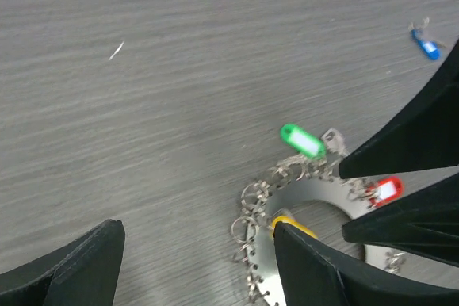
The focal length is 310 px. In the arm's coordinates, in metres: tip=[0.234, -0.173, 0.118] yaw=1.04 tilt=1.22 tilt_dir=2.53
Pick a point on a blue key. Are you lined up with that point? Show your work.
Blue key: at (426, 46)
Going straight down, the gripper lands at: (170, 257)
Error right in the image ≈ 0.310 m
Error up in the image ≈ 0.268 m
Image right, in the arm's axes = (cos(yaw), sin(yaw)) = (cos(1.04), sin(1.04)) = (0.506, 0.862)
Image up, in the arm's axes = (-sin(yaw), cos(yaw)) = (-0.862, 0.506)
Move = error right × image right + error up × image up = 0.310 × (0.506, 0.862) + 0.268 × (-0.862, 0.506) = (-0.074, 0.403) m
New position = tip + move = (0.234, -0.173) + (-0.074, 0.403) = (0.160, 0.230) m
Distance to move = √((-0.074)² + 0.403²) = 0.410 m
Lined up (within 0.02 m)? 0.410 ≥ 0.02, so no
